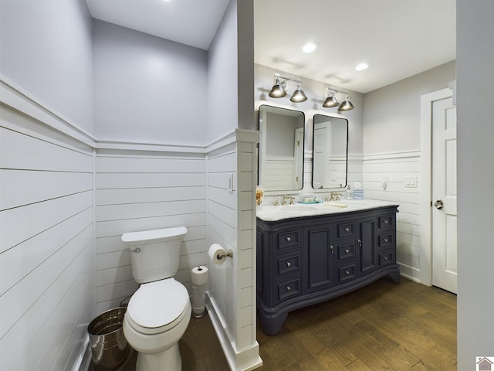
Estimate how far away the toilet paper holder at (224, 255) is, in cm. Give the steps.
Opposite edges: (216, 256), (232, 254)
Physical span ≈ 11.3 cm
Span in pixels = sqrt((232 - 216)^2 + (256 - 254)^2) = 16 px
Focal length ≈ 190 px
Distance from the camera = focal length * physical span / span in pixels = 190 * 11.3 / 16 = 134.2 cm
